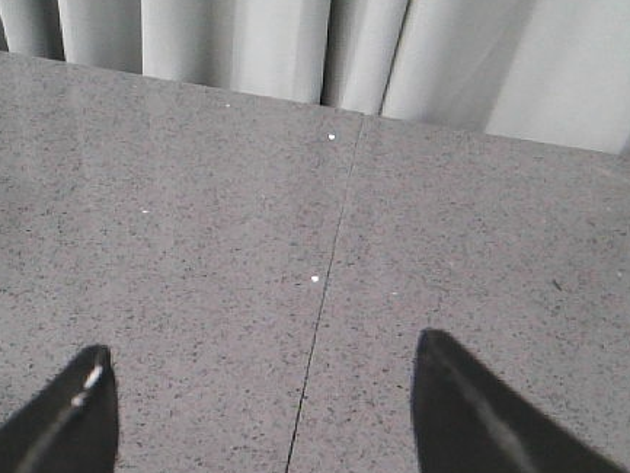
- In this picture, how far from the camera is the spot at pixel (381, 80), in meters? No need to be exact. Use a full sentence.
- From the lens, the spot at pixel (381, 80) is about 0.70 meters away.
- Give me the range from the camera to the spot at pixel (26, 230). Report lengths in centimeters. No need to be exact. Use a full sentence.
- The spot at pixel (26, 230) sits 54 centimeters from the camera.
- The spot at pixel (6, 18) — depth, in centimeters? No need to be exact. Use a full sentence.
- The spot at pixel (6, 18) has a depth from the camera of 71 centimeters.
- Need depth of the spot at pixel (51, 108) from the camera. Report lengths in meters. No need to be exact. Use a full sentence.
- The z-distance from the camera to the spot at pixel (51, 108) is 0.66 meters.
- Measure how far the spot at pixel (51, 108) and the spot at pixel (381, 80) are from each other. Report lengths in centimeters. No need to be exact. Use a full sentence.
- The vector from the spot at pixel (51, 108) to the spot at pixel (381, 80) has a length of 32 centimeters.
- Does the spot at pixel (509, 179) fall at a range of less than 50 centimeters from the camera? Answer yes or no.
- no
